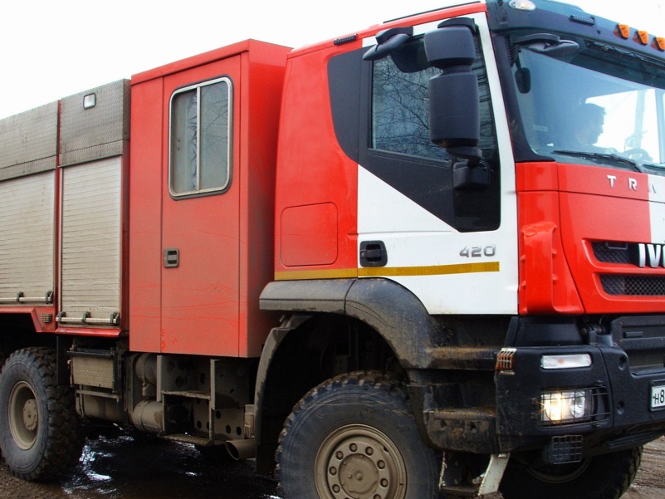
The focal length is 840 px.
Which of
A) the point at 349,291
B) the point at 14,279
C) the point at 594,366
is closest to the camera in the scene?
the point at 594,366

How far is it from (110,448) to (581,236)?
701cm

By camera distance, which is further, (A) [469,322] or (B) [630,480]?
(B) [630,480]

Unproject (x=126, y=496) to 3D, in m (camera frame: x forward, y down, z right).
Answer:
(7.23, 2.16, -1.80)

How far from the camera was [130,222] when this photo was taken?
6958 millimetres

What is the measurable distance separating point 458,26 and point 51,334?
5342 mm

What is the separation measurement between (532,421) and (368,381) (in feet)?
3.74

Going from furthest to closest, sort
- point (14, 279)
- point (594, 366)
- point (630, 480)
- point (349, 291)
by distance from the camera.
point (14, 279)
point (630, 480)
point (349, 291)
point (594, 366)

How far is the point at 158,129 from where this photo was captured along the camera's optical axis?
677 cm

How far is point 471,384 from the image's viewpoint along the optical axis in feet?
15.2

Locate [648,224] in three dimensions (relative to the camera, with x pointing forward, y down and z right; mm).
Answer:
(4750, -141, 1802)

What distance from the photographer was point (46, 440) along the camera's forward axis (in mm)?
7653

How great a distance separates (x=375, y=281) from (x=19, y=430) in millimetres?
4853

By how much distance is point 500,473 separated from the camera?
4420 millimetres

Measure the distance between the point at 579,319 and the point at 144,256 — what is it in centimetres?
367

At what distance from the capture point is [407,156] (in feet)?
16.5

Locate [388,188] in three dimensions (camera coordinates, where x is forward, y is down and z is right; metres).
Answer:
(5.07, -0.37, 0.34)

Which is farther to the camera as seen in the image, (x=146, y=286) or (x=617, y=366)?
(x=146, y=286)

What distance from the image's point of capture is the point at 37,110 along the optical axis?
8.18 meters

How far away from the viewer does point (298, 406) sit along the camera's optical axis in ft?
17.4

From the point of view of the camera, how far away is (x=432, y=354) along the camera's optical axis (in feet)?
15.1

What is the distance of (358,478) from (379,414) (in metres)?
0.44
